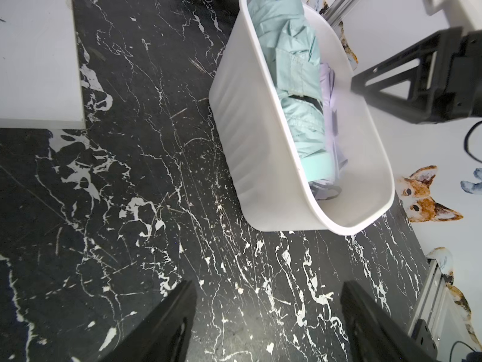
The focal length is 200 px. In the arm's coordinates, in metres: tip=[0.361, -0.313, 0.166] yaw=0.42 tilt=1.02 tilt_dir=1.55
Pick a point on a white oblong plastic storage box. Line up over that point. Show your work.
White oblong plastic storage box: pixel (279, 205)
Where the gripper would land: (187, 280)
Gap right in the picture ≈ 0.053 m
Gap up in the picture ≈ 0.063 m
Picture right, in the arm's axes = (cos(yaw), sin(yaw)) = (cos(0.42), sin(0.42)) = (0.913, 0.408)
Picture up, in the arm's axes = (-sin(yaw), cos(yaw)) = (-0.408, 0.913)
Move = gap right × picture right + gap up × picture up = 0.053 × (0.913, 0.408) + 0.063 × (-0.408, 0.913) = (0.023, 0.079) m
Goal = tip + move = (0.361, -0.313) + (0.023, 0.079) = (0.384, -0.234) m
Length of the move = √(0.023² + 0.079²) = 0.082 m
Already lined up (within 0.02 m)? 0.082 ≥ 0.02, so no
